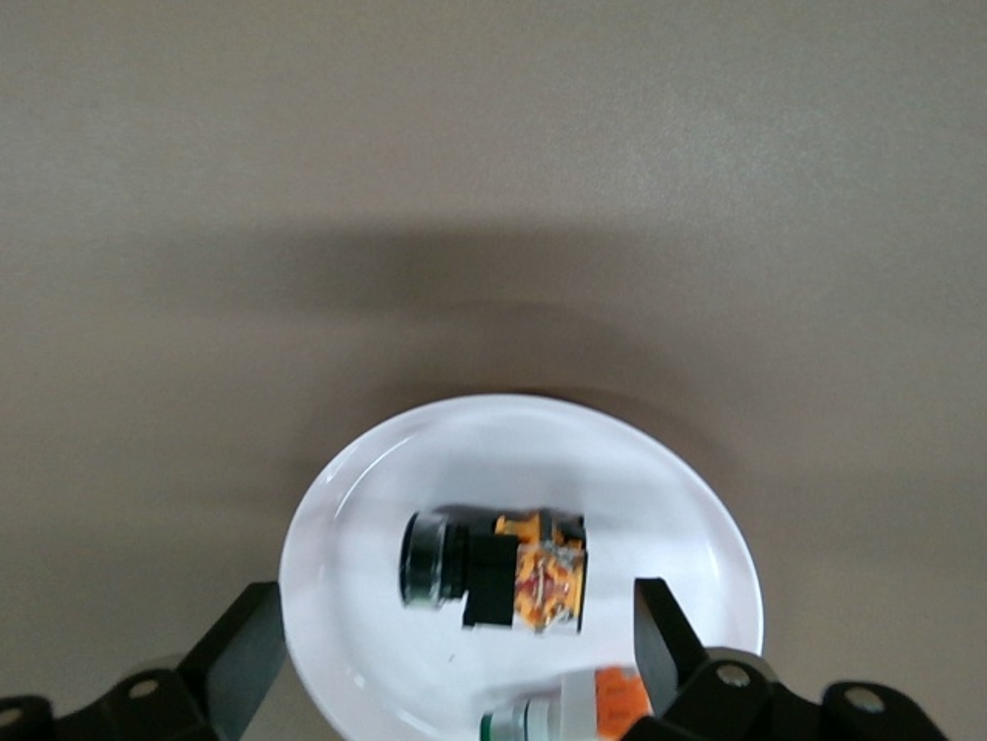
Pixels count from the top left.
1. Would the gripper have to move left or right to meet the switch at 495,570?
Right.
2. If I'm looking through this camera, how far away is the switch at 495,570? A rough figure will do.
Approx. 219 mm.
